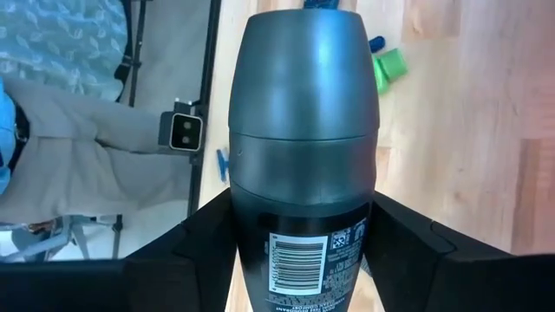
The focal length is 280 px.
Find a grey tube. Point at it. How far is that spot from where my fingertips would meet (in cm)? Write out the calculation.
Where the fingertips would meet: pixel (302, 202), depth ≈ 10.9 cm
Grey tube: pixel (303, 148), depth ≈ 7.0 cm
Ahead = object depth − fingertip depth = 7.0 − 10.9 = -3.9 cm
Right of the fingertips ≈ -0.4 cm
Down from the fingertips ≈ -2.0 cm
Total distance = √(ahead² + right² + down²) = √((-3.9)² + (-0.4)² + (-2.0)²) = 4.4 cm
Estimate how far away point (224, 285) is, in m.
0.08
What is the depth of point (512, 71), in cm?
20.3
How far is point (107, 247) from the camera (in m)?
2.02
